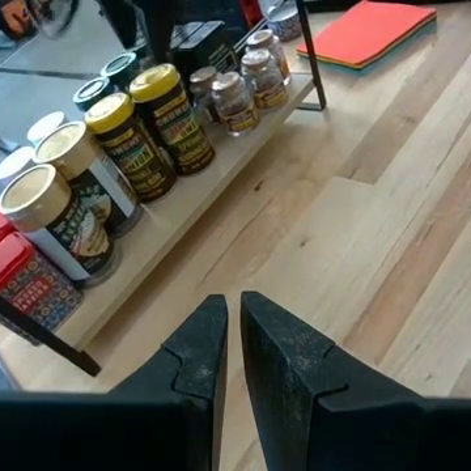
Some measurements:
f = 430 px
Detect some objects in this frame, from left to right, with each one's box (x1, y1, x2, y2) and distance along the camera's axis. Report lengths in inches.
1. gold-lidded canister: [33, 122, 143, 237]; 15.4 in
2. green-lidded jar: [72, 77, 116, 113]; 17.6 in
3. gold-lidded canister: [85, 93, 177, 203]; 15.5 in
4. gold-lidded canister: [130, 64, 215, 175]; 16.0 in
5. small glass spice jar: [190, 67, 220, 126]; 18.4 in
6. small glass spice jar: [212, 72, 259, 136]; 17.3 in
7. small glass spice jar: [242, 48, 288, 110]; 17.6 in
8. small glass spice jar: [247, 30, 292, 85]; 18.2 in
9. red paper stack: [313, 1, 436, 71]; 21.8 in

